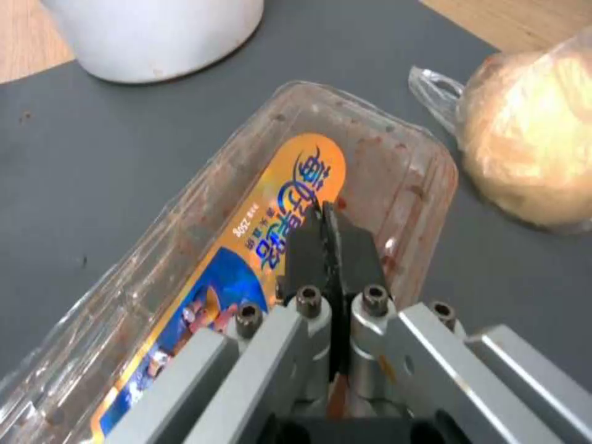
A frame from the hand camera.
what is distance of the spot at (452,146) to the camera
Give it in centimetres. The camera is 20.0 cm from the spot at (452,146).
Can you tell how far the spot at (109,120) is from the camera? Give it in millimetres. Estimated at 229 mm.
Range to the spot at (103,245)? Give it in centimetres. I'd say 17.5 cm.
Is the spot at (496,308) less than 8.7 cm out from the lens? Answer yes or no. no
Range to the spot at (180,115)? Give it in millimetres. Approximately 228 mm.
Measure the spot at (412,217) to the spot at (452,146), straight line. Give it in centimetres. Approximately 6.1 cm.
